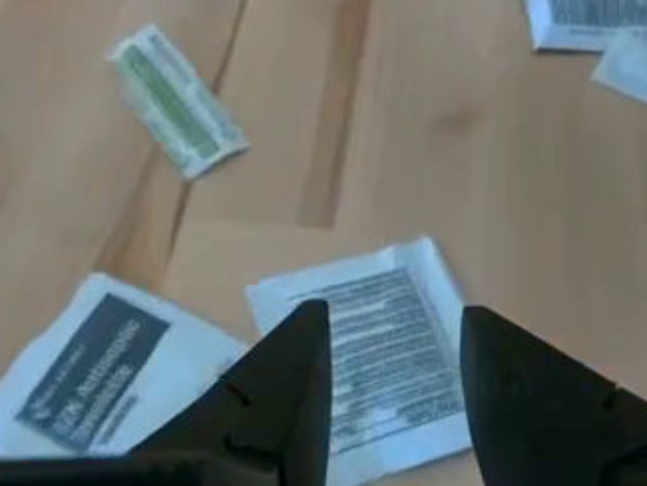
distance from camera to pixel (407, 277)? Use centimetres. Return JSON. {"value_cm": 17.1}
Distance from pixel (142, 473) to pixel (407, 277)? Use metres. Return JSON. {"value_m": 0.138}
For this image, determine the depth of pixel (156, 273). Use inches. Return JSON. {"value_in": 6.9}
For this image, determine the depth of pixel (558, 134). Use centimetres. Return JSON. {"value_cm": 19.3}
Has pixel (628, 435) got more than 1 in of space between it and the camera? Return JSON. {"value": true}
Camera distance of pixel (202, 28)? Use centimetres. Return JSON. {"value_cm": 22.0}
